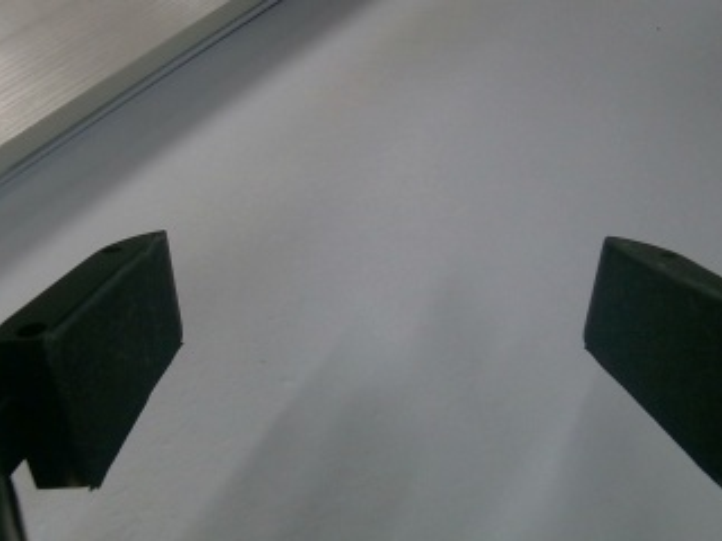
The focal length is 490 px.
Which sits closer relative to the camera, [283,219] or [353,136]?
[283,219]

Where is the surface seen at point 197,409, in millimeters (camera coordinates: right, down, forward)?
(-47, 40, 140)

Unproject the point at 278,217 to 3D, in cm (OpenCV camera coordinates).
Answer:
(-3.0, -1.9, 18.0)

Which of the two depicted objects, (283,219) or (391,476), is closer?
(391,476)

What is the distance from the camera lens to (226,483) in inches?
5.06

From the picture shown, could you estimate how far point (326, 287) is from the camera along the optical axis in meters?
0.16

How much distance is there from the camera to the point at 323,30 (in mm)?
247

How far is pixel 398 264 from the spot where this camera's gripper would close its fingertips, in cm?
5.6

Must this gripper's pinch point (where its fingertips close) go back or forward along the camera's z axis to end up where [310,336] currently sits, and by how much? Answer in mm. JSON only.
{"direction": "forward", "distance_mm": 41}

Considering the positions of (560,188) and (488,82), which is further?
(488,82)

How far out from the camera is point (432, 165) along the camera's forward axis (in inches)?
7.60

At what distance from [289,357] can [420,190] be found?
0.08 metres

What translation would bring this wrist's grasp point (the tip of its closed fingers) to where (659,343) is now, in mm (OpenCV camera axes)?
(43, 10, -29)

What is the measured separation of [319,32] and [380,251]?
0.14 meters

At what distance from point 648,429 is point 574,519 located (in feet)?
0.11

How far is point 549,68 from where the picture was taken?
226 millimetres

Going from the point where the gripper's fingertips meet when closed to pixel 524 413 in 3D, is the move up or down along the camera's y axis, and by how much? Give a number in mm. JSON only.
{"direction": "down", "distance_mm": 38}

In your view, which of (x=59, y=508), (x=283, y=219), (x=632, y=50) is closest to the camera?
(x=59, y=508)

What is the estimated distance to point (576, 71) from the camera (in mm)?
225

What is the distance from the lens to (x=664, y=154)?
0.639 ft

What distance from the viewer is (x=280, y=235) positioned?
0.573 ft

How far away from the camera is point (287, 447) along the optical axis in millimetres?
134

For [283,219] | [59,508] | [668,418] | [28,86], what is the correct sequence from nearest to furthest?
[668,418], [59,508], [283,219], [28,86]

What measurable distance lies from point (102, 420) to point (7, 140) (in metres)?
0.16

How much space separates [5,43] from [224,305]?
0.590 feet

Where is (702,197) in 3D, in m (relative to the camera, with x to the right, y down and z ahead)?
(0.126, -0.027, 0.182)
